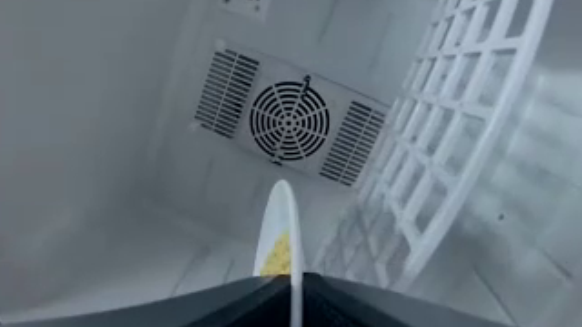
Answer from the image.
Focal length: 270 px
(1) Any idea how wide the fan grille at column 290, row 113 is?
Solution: 0.079 meters
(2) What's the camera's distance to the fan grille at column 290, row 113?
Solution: 0.273 meters
